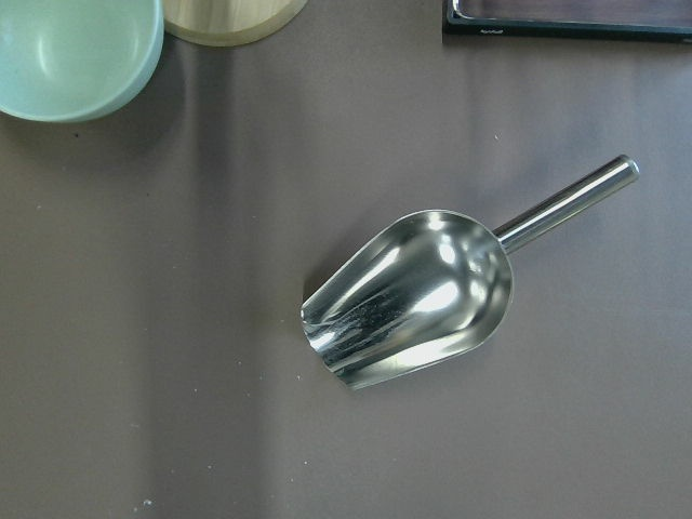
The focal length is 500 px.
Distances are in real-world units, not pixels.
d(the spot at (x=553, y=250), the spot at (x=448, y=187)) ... 8.9 centimeters.
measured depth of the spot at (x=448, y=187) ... 36.2 centimeters.
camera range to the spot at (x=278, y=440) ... 36.5 centimeters.
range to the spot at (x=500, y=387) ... 36.6 centimeters.
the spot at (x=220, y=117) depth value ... 35.9 centimeters.
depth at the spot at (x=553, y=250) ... 36.4 centimeters.
